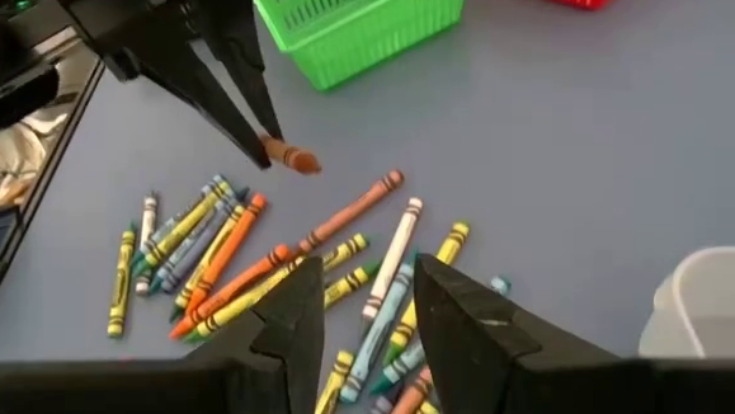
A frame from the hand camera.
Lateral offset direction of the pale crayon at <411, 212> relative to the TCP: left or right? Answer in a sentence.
Compared with the jaws, the pale crayon at <411, 212> is off to the right.
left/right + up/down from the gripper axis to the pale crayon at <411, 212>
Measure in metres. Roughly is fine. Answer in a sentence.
In the tool frame, pointing the fingers straight at the pale crayon at <411, 212> calls for a shift of 0.04 metres right and 0.03 metres down.
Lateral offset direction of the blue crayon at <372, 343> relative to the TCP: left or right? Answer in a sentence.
Compared with the jaws, the blue crayon at <372, 343> is off to the right.
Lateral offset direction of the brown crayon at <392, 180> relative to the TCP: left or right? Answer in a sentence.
Compared with the jaws, the brown crayon at <392, 180> is off to the right.
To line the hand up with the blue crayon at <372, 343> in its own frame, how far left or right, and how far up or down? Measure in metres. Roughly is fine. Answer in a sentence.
To center the blue crayon at <372, 343> on the tool axis, the gripper moves 0.01 metres right and 0.09 metres down.
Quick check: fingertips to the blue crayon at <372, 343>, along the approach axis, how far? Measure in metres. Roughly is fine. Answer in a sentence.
Only counting the approach direction, the blue crayon at <372, 343> is forward of the fingertip plane by 0.08 metres.
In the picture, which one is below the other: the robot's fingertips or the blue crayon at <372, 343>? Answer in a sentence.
In the picture, the blue crayon at <372, 343> is below the robot's fingertips.
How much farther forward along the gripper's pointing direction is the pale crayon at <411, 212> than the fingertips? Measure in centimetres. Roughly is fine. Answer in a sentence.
The pale crayon at <411, 212> lies ahead of the gripper tips, along the gripper axis, by 14 centimetres.
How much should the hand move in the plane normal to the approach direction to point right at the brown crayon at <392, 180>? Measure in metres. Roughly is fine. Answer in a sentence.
Aligning the claw with the brown crayon at <392, 180> in the gripper frame takes 0.03 metres right and 0.02 metres down.
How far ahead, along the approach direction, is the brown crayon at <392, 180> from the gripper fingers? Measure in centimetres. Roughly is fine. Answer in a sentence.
Ignoring sideways offset, the brown crayon at <392, 180> is ahead of the fingertips along the approach axis by 16 centimetres.
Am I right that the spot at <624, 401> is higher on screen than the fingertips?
No.
